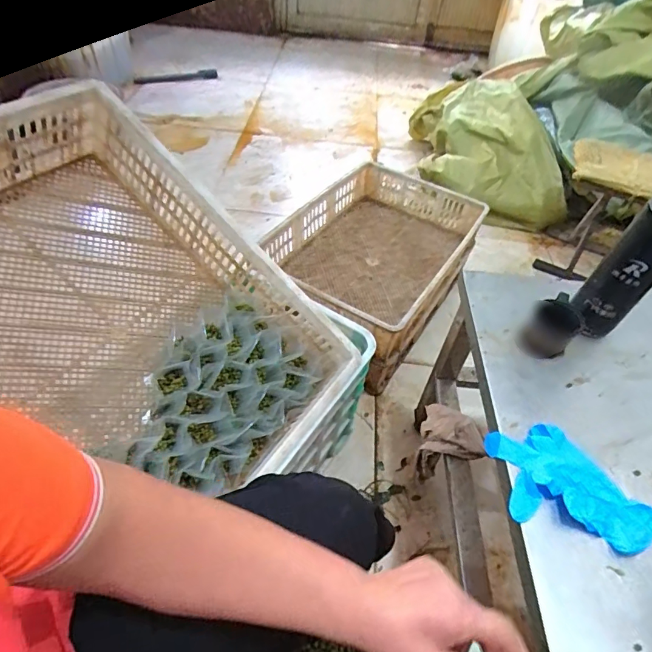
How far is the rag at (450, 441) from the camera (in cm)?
80.4
